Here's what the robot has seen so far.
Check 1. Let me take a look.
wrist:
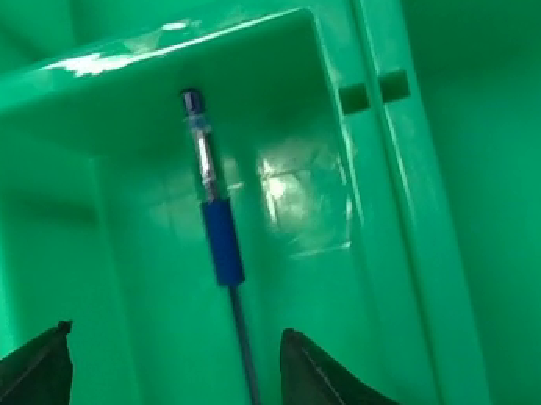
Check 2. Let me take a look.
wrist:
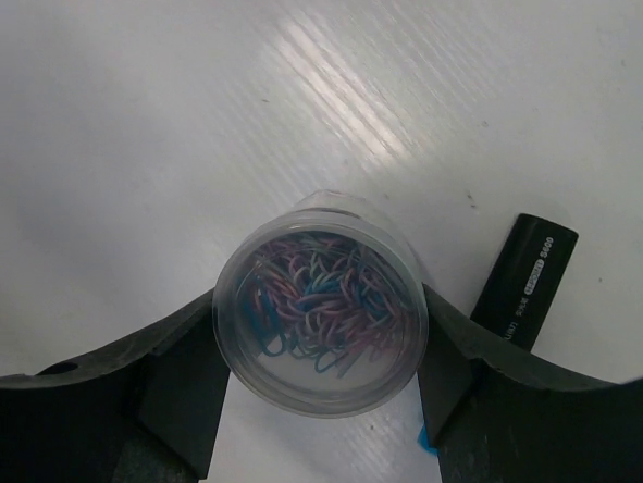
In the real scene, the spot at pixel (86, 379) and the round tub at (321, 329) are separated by 8.0 cm, point to point.
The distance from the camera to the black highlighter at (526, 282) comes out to 15.8 cm.
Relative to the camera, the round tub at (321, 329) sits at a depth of 13.9 cm.
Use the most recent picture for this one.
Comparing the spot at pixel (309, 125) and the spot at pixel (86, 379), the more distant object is the spot at pixel (309, 125).
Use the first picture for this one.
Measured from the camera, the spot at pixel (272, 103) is 22.5 cm away.
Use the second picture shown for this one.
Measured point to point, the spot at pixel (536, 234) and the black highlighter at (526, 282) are 1.9 cm apart.
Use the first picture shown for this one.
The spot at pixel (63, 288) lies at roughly 20.0 cm from the camera.
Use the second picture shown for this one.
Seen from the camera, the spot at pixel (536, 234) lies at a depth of 15.7 cm.
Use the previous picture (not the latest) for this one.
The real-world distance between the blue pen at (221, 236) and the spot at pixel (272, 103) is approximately 5.4 cm.
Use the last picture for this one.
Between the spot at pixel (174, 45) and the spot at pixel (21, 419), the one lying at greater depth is the spot at pixel (174, 45).
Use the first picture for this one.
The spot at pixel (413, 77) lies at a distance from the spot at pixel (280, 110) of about 8.4 cm.
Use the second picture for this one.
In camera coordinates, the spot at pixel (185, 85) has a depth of 18.1 cm.
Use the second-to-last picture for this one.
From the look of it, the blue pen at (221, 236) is 20.3 cm from the camera.
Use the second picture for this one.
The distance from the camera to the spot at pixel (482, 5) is 16.0 cm.
